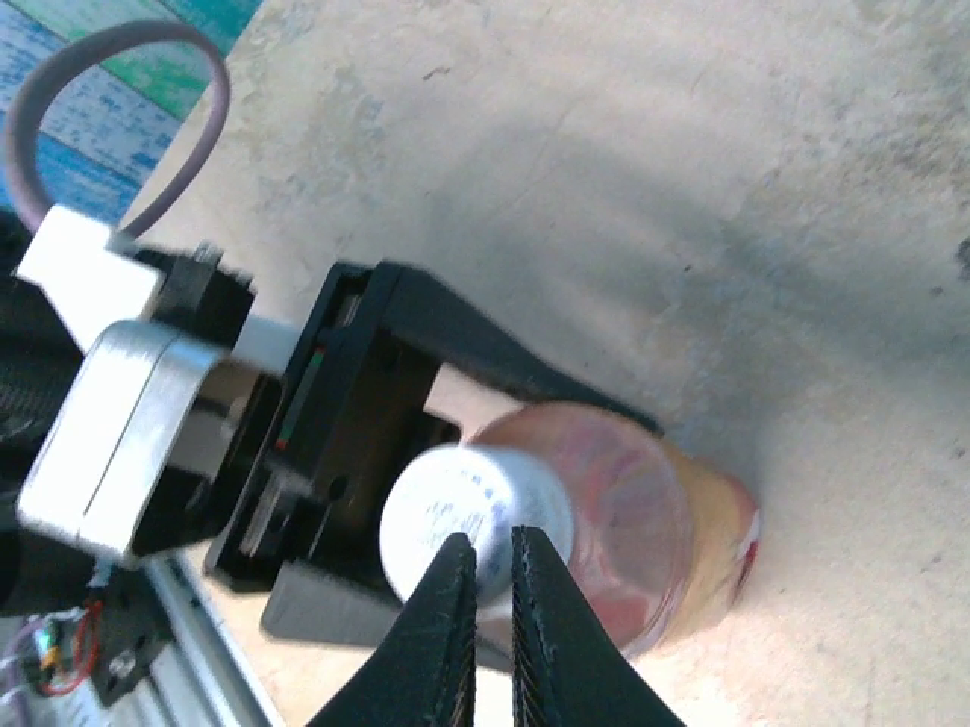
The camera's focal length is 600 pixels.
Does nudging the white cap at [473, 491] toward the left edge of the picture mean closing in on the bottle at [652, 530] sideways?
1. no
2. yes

1.

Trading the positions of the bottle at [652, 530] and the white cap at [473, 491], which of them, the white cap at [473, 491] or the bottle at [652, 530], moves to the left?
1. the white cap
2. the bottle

2.

